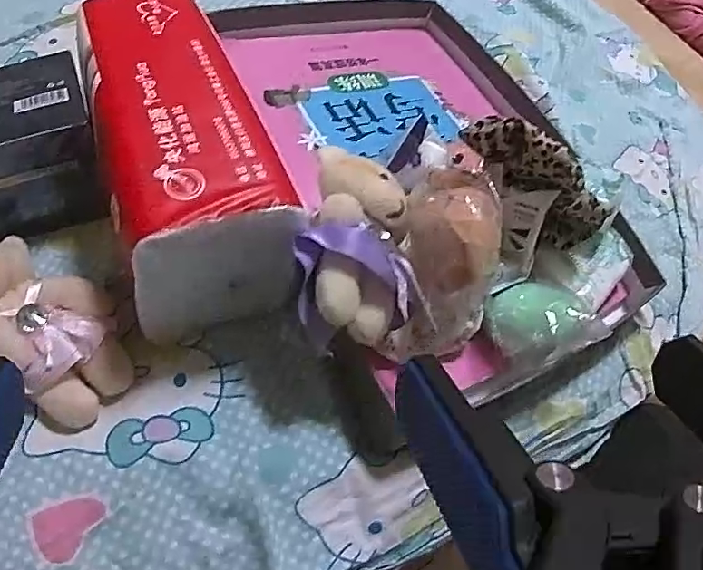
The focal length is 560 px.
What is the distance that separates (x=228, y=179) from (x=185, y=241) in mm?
31

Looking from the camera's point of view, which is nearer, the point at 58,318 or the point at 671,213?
the point at 58,318

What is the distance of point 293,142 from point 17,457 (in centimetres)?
24.2

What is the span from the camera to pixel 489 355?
0.973 ft

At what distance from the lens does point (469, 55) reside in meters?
0.431

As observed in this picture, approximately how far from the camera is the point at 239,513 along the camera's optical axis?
22.7 cm

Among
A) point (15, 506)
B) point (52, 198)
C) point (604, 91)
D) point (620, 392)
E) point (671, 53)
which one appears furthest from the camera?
point (671, 53)

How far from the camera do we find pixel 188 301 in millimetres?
237

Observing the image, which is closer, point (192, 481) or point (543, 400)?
point (192, 481)

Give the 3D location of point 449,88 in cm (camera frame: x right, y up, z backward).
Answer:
(8.3, 15.2, -42.0)

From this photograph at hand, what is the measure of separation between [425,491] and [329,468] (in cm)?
5.2

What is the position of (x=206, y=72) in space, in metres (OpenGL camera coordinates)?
(-0.067, 0.101, -0.244)

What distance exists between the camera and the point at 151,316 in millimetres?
235

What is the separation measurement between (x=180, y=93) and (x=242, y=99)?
0.096 ft

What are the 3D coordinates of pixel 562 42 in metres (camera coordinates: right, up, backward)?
(0.231, 0.235, -0.508)

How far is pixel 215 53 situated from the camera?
255 mm

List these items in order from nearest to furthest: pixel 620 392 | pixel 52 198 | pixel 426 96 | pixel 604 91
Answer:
1. pixel 52 198
2. pixel 620 392
3. pixel 426 96
4. pixel 604 91

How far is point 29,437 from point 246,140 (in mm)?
166

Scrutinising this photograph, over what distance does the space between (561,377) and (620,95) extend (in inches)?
13.20

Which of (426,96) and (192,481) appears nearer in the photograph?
(192,481)

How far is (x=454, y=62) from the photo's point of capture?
443 millimetres

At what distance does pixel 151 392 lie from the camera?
24.6 centimetres

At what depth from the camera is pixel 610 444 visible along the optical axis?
1.078ft
